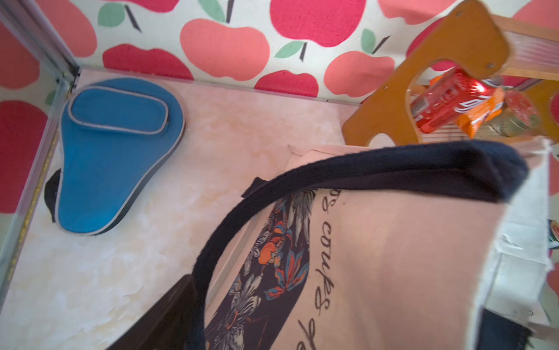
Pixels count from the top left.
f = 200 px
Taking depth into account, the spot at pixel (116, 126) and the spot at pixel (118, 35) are 181 millimetres apart.
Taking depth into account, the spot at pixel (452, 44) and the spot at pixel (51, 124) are 721 millimetres apart.
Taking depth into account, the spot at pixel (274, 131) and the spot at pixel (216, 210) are 219 millimetres apart.
